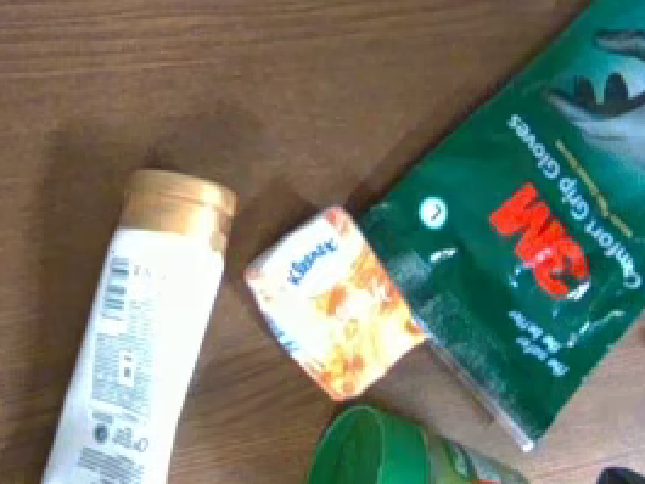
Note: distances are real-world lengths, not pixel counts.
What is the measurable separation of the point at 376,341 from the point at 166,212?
11.3 centimetres

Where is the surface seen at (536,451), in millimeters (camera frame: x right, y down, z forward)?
(107, 107, 424)

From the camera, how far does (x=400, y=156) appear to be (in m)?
0.410

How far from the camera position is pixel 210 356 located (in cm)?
36.2

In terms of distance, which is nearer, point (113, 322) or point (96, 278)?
point (113, 322)

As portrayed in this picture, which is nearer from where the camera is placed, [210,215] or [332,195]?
[210,215]

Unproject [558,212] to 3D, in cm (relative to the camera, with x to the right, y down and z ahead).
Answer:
(11.7, -1.5, 42.3)

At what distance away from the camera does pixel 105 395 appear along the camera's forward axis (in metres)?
0.311

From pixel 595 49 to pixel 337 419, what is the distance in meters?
0.242

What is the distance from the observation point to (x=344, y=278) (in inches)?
14.13

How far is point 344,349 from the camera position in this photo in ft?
1.180

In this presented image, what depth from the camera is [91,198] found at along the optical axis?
34.7cm

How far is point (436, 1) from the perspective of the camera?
42.7cm

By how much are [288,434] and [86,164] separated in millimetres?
157

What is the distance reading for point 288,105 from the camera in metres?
0.389

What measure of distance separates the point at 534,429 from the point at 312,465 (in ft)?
0.372

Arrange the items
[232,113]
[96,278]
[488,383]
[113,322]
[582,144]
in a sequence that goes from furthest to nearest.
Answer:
[582,144], [488,383], [232,113], [96,278], [113,322]

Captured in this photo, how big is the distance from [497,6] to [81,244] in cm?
25.6

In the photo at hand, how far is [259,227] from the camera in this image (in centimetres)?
37.7

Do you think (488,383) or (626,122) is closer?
(488,383)

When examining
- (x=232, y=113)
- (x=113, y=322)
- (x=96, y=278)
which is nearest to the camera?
(x=113, y=322)

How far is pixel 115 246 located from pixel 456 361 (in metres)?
0.180

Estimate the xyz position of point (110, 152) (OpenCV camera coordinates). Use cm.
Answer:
(-9.7, -4.1, 35.3)
